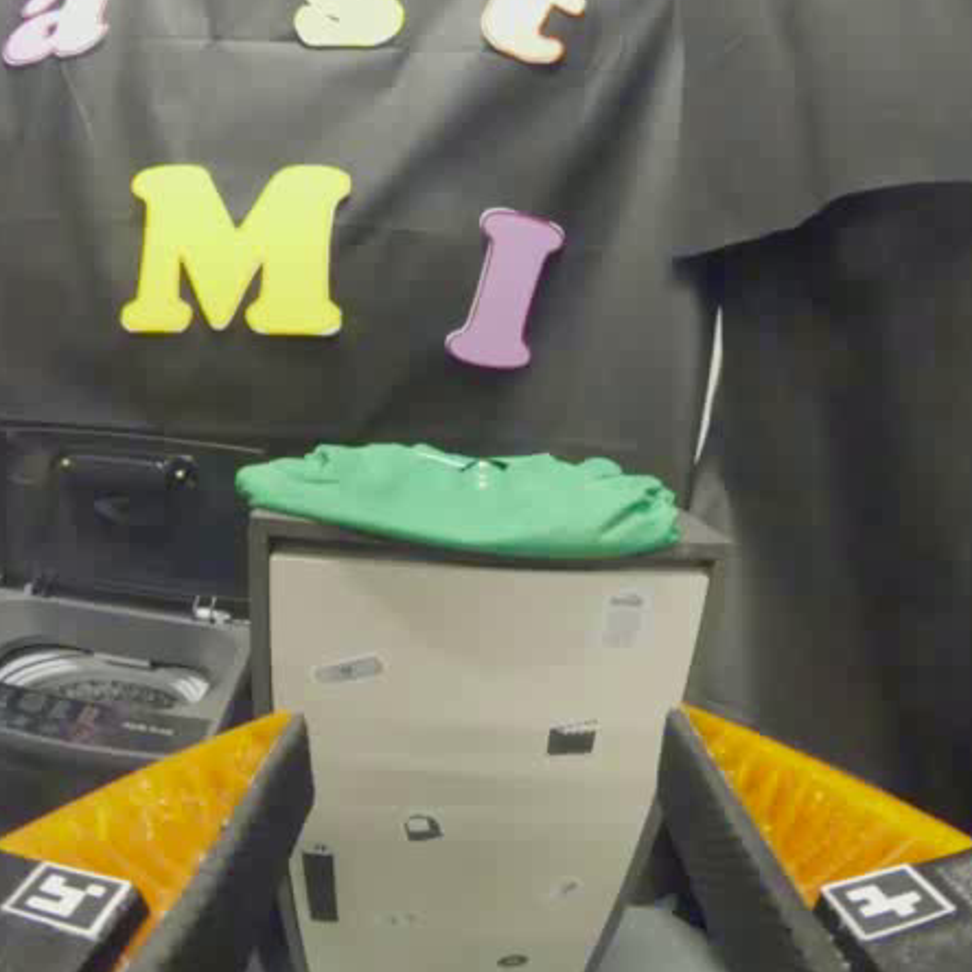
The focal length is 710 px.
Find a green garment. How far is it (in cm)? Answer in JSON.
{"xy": [524, 506], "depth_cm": 56.7}
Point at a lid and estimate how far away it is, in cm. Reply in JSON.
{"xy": [75, 500], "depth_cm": 79.9}
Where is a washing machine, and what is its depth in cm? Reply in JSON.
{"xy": [66, 681], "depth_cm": 70.1}
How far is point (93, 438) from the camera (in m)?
1.048
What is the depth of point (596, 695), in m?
0.550
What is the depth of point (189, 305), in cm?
104.9
